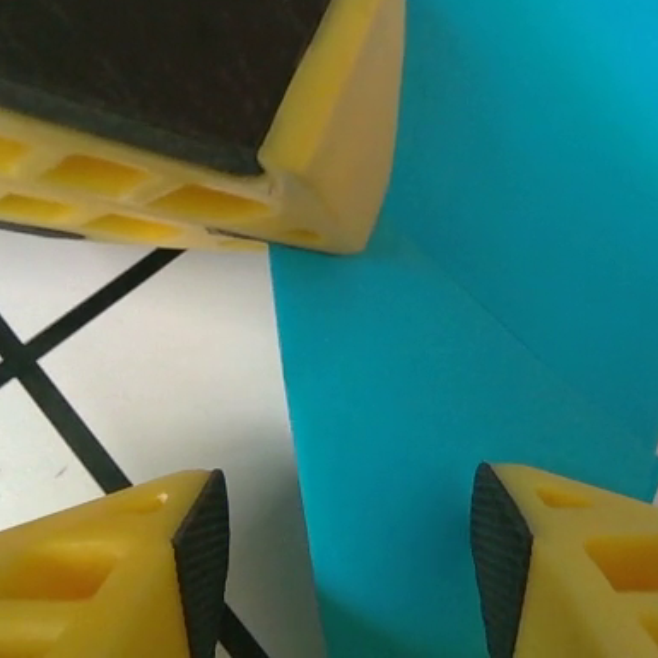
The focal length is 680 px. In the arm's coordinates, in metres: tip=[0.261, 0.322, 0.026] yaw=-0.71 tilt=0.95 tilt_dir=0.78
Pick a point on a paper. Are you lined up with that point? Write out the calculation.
Paper: pixel (546, 182)
Spot straight below the gripper: (342, 517)
Offset right in the picture ≈ 0.042 m
Offset up in the picture ≈ 0.062 m
Picture right, in the arm's axes = (cos(yaw), sin(yaw)) = (cos(-0.71), sin(-0.71)) = (0.758, -0.652)
Picture up, in the arm's axes = (-sin(yaw), cos(yaw)) = (0.652, 0.758)
Move = offset right × picture right + offset up × picture up = 0.042 × (0.758, -0.652) + 0.062 × (0.652, 0.758) = (0.072, 0.020) m
Goal = tip + move = (0.261, 0.322) + (0.072, 0.020) = (0.333, 0.342) m
Length of the move = √(0.072² + 0.020²) = 0.075 m
Lined up (within 0.02 m)? 0.075 ≥ 0.02, so no
